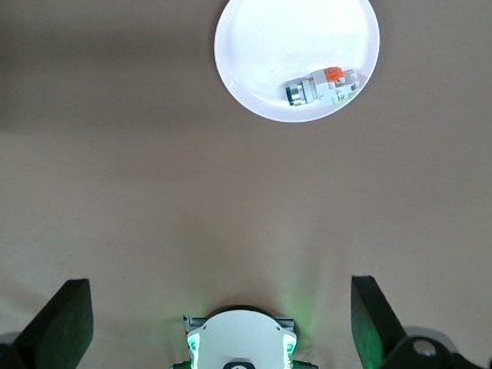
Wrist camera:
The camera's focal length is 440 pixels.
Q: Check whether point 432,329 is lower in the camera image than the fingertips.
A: yes
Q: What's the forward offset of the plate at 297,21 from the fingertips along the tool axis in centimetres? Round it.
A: 35 cm
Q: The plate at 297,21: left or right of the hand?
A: right
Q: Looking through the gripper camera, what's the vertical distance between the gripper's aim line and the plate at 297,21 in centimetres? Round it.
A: up by 14 cm
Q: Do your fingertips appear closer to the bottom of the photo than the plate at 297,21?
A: yes
